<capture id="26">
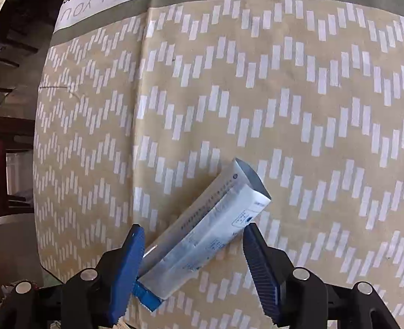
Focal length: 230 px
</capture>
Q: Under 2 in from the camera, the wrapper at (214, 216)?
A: no
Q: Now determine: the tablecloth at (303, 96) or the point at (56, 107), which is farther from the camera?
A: point at (56, 107)
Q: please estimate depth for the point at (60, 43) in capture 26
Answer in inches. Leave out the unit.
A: 8.7
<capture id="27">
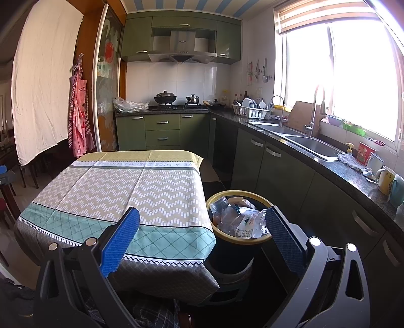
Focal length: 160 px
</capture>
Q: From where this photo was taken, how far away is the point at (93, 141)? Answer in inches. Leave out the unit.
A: 51.8
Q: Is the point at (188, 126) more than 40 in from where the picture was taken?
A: yes
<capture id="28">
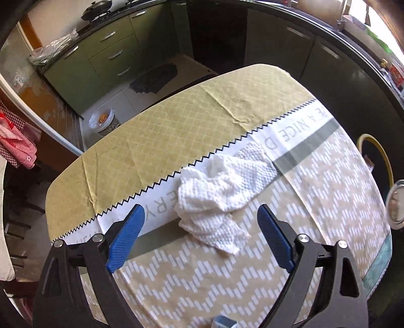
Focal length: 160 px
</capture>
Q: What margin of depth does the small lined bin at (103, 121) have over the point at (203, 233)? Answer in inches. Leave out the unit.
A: 34.6
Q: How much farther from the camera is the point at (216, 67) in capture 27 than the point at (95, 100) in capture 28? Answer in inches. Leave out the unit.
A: 40.0
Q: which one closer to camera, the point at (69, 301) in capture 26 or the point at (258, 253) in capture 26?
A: point at (69, 301) in capture 26
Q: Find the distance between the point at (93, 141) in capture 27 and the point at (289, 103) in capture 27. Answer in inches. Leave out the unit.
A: 84.3
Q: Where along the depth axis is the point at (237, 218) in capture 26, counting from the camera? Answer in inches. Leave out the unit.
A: 4.7
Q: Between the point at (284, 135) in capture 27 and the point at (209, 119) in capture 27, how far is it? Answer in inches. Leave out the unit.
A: 52.4
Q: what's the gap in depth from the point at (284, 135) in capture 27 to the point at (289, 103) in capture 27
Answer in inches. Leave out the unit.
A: 22.1
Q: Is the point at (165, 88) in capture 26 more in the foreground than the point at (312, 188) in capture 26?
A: no
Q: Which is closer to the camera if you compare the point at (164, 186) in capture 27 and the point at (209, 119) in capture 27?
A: point at (164, 186) in capture 27
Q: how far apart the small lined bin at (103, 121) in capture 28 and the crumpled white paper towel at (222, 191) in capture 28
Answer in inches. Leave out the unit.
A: 49.4
